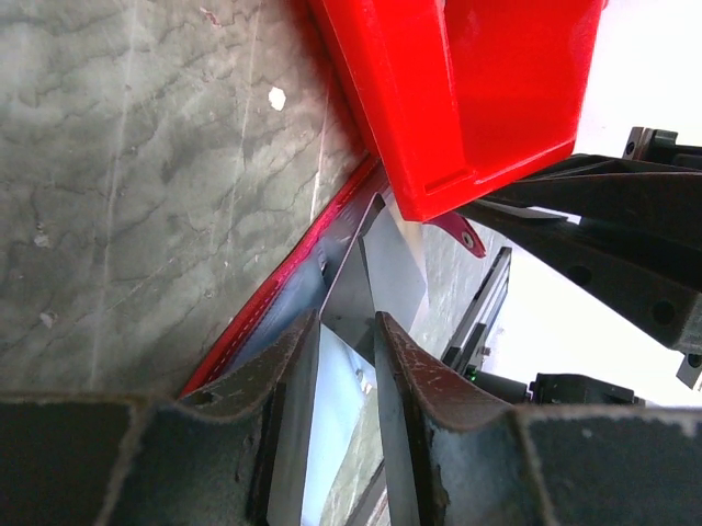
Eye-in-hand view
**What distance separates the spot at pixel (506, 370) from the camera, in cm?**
74.2 cm

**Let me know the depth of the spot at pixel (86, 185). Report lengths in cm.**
8.3 cm

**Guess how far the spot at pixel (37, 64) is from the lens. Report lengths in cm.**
7.2 cm

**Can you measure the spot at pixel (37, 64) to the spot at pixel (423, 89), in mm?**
93 mm

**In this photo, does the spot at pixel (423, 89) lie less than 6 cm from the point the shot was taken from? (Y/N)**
N

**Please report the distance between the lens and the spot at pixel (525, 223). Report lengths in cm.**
18.2 cm

